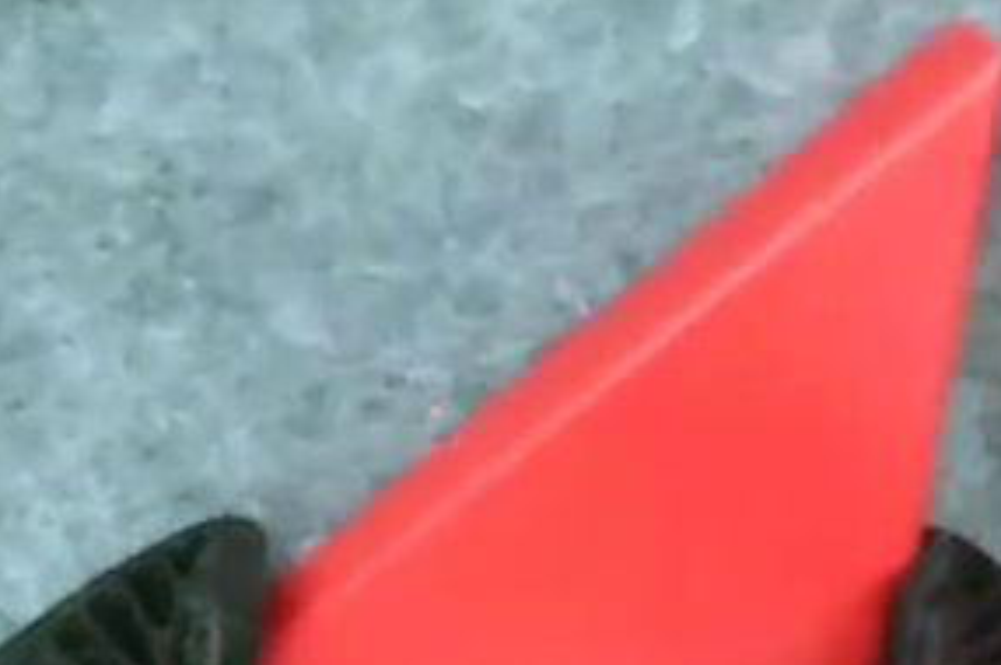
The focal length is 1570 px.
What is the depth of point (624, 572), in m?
0.11
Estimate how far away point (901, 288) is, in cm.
10.1
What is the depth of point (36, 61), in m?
0.10
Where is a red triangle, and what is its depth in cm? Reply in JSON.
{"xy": [589, 642], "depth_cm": 11.3}
